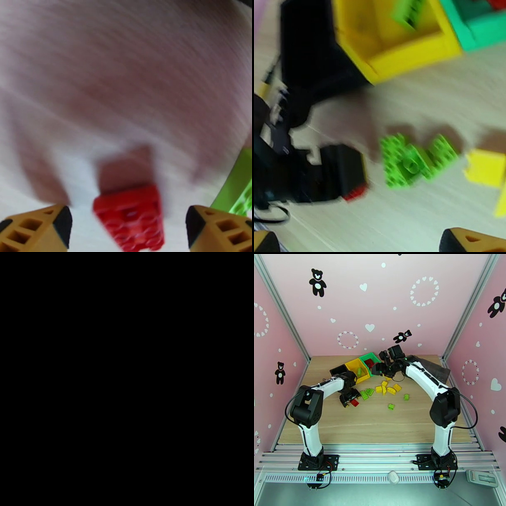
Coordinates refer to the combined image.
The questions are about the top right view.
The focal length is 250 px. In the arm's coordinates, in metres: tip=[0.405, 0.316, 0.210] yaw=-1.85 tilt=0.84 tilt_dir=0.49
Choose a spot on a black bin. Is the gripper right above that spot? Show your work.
Black bin: at (307, 50)
Going straight down, the gripper lands at: (469, 178)
Error right in the image ≈ -0.235 m
Error up in the image ≈ 0.192 m
Image right, in the arm's axes = (cos(yaw), sin(yaw)) = (cos(-1.85), sin(-1.85)) = (-0.276, -0.961)
Image up, in the arm's axes = (-sin(yaw), cos(yaw)) = (0.961, -0.276)
Move = error right * image right + error up * image up = -0.235 * (-0.276, -0.961) + 0.192 * (0.961, -0.276) = (0.249, 0.173) m
Goal = tip + move = (0.405, 0.316) + (0.249, 0.173) = (0.654, 0.489) m
Length of the move = sqrt(0.249^2 + 0.173^2) = 0.303 m
Lined up (within 0.02 m)? 0.303 >= 0.02, so no
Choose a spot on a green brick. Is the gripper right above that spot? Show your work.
Green brick: at (408, 0)
Going straight down, the gripper lands at: (469, 178)
Error right in the image ≈ -0.047 m
Error up in the image ≈ 0.208 m
Image right, in the arm's axes = (cos(yaw), sin(yaw)) = (cos(-1.85), sin(-1.85)) = (-0.276, -0.961)
Image up, in the arm's axes = (-sin(yaw), cos(yaw)) = (0.961, -0.276)
Move = error right * image right + error up * image up = -0.047 * (-0.276, -0.961) + 0.208 * (0.961, -0.276) = (0.213, -0.012) m
Goal = tip + move = (0.405, 0.316) + (0.213, -0.012) = (0.618, 0.304) m
Length of the move = sqrt(0.213^2 + (-0.012)^2) = 0.213 m
Lined up (within 0.02 m)? 0.213 >= 0.02, so no
